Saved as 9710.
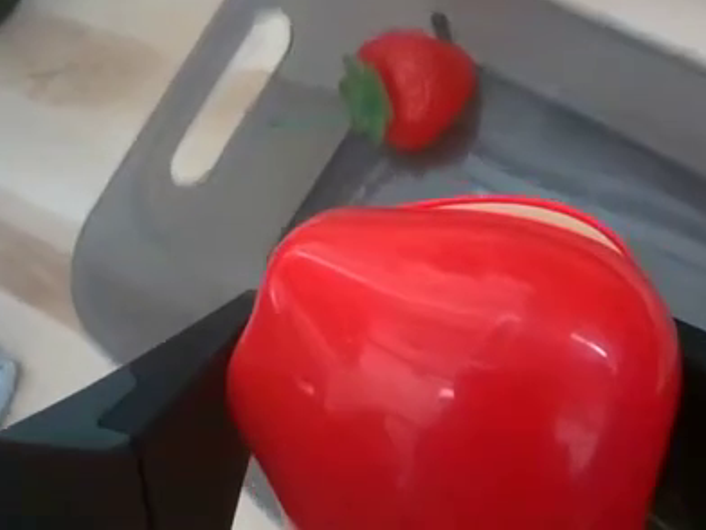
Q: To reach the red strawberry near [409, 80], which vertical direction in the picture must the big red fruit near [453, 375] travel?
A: Up.
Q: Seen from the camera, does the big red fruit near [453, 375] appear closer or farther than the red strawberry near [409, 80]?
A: Closer.
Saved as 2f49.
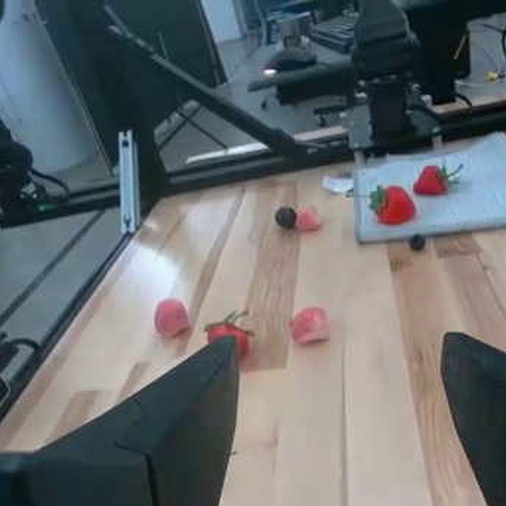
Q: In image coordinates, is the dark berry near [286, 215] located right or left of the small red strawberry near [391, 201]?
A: Left.
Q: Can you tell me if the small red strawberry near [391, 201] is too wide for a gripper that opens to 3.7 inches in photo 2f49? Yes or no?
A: No.
